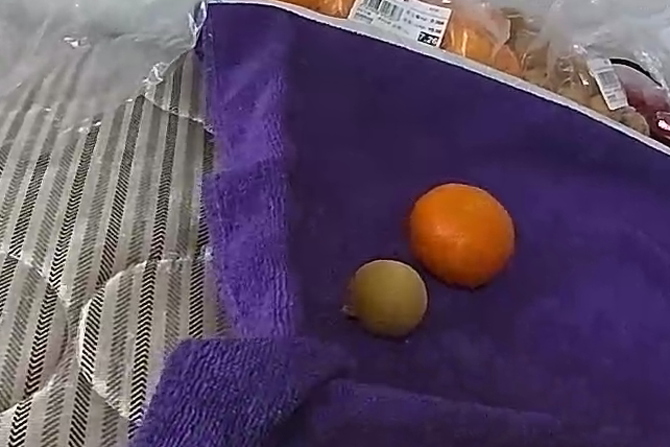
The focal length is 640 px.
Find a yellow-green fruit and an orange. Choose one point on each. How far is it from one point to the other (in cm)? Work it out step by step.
Yellow-green fruit: at (388, 291), depth ≈ 19.6 cm
Orange: at (458, 226), depth ≈ 21.7 cm
Difference across the image ≈ 3.9 cm
Depth difference = 21.7 - 19.6 = 2.1 cm
Distance = √(difference across the image² + depth difference²) = √(3.9² + 2.1²) = 4.4 cm
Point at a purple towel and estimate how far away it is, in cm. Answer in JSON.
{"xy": [597, 372], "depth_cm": 22.7}
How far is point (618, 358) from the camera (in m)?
0.237
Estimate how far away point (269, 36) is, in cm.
25.9
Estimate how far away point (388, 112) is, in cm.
28.0
